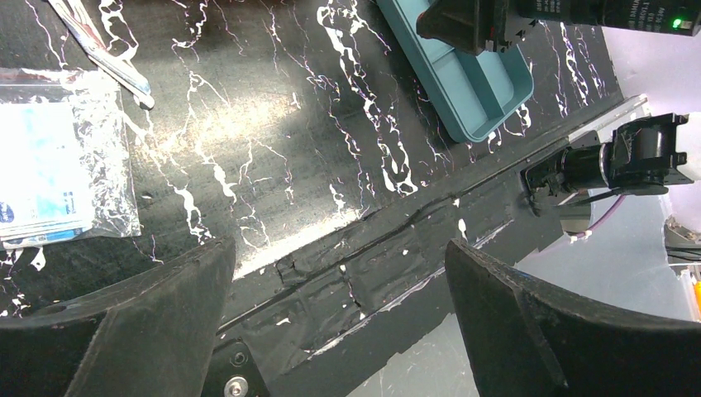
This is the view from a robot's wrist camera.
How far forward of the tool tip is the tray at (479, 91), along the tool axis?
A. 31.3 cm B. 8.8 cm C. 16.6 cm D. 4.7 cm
A
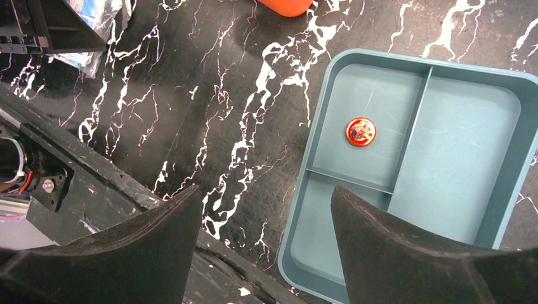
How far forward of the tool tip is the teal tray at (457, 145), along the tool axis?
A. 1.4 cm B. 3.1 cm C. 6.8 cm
C
